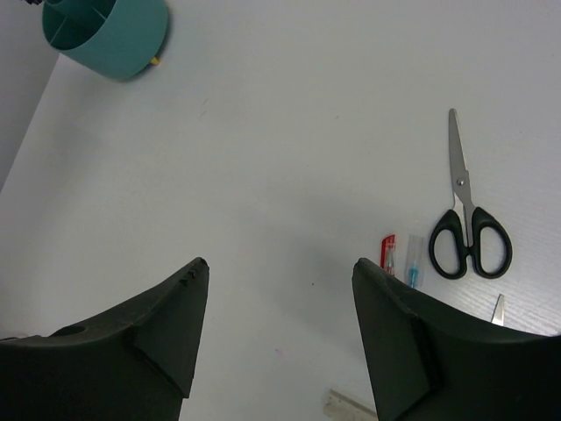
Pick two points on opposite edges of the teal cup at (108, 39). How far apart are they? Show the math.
True size ≈ 14.6 cm
Edge pixels: (47, 39), (163, 39)
Apparent size = 163 − 47 = 116 px
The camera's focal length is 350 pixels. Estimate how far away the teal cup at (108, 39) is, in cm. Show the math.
Depth = focal length × true size ÷ apparent size = 350 × 14.6 ÷ 116 = 44.1 cm
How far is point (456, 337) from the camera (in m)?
0.063
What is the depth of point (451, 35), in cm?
33.2
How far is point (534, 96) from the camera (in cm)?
29.6
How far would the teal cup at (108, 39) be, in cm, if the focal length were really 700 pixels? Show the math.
Depth = focal length × true size ÷ apparent size = 700 × 14.6 ÷ 116 = 88.1 cm
